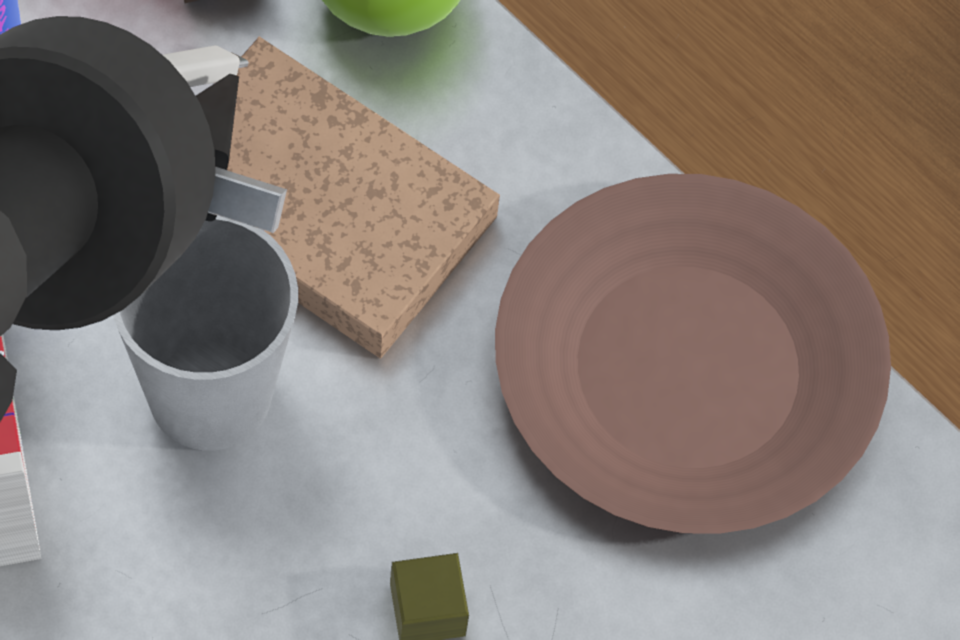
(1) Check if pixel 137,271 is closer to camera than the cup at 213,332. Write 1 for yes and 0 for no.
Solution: 1
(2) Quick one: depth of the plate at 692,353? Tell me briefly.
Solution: 1.32 m.
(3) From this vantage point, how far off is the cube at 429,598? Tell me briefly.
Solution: I'd estimate 1.24 m.
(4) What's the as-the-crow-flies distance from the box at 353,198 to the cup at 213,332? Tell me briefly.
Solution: My estimate is 0.09 m.
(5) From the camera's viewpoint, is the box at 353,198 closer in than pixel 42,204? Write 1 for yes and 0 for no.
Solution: 0
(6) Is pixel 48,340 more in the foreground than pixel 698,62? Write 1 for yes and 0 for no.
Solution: 1
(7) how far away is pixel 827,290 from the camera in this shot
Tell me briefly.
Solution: Maybe 1.33 m.
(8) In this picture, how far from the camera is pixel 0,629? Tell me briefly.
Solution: Approximately 1.25 m.
